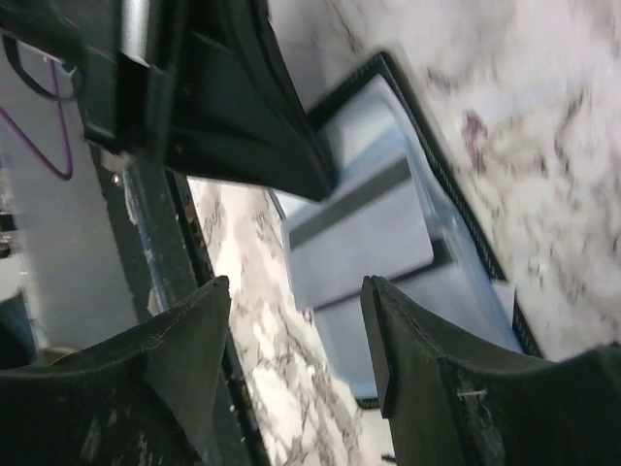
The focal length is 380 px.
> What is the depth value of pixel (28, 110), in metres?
0.513 m
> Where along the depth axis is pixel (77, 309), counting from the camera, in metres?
0.515 m
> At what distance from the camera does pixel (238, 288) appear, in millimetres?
275 mm
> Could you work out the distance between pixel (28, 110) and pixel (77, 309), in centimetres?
28.0 cm
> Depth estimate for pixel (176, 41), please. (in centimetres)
12.7 cm
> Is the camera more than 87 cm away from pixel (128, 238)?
No
